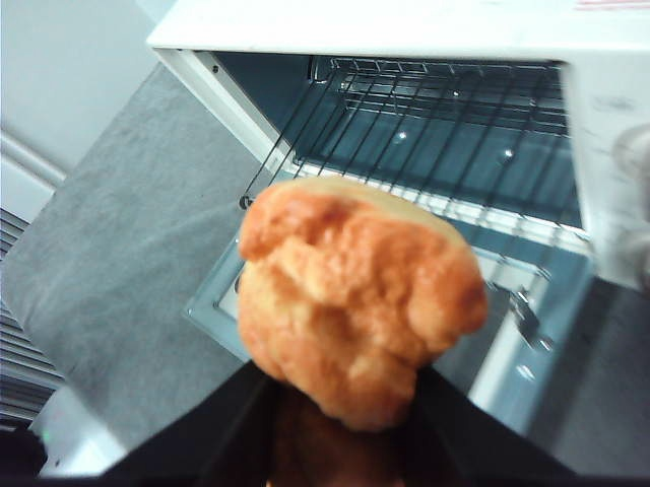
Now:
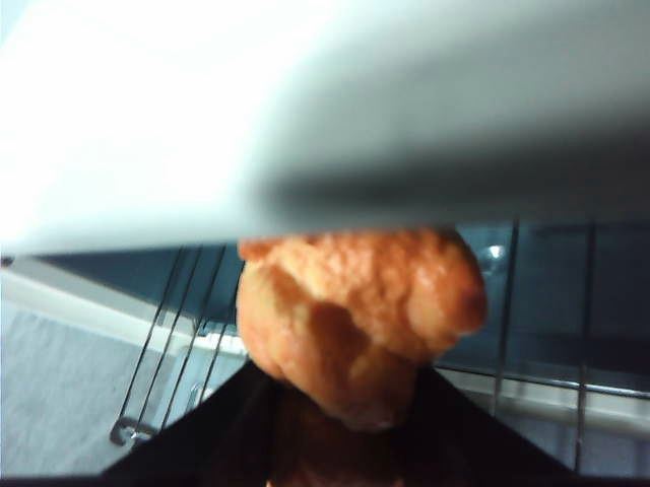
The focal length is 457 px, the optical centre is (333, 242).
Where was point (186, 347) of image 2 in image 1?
[285, 170]
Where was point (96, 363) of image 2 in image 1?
[188, 177]
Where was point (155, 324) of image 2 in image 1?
[276, 146]
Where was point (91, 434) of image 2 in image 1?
[181, 222]
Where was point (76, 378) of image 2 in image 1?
[167, 184]
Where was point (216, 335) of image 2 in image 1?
[311, 167]
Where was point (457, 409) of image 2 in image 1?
on the gripper
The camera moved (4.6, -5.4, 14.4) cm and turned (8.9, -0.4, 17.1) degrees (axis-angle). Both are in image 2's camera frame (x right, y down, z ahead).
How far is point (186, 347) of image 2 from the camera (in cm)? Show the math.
Same point in image 1: (285, 170)
Lens distortion: small
Corrected for the turn = (285, 170) rotated by (-8.9, 0.4, -17.1) degrees = (280, 257)
Disparity in x = 280 - 186 = 94 px
Pixels from centre = 280 - 333 = -53 px
Depth = (focal length · move right - pixels from centre · move ahead) / disparity = (457 · 4.6 - (-53) · 14.4) / 94 = (2102.2 - (-763.2)) / 94 = 2865.4 / 94 = 30.5 cm
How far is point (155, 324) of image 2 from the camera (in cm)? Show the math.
Same point in image 1: (276, 146)
Lens distortion: small
Corrected for the turn = (276, 146) rotated by (-8.9, 0.4, -17.1) degrees = (265, 237)
Disparity in x = 265 - 155 = 110 px
Pixels from centre = 265 - 333 = -68 px
Depth = (focal length · move right - pixels from centre · move ahead) / disparity = (457 · 4.6 - (-68) · 14.4) / 110 = (2102.2 - (-979.2)) / 110 = 3081.4 / 110 = 28.0 cm
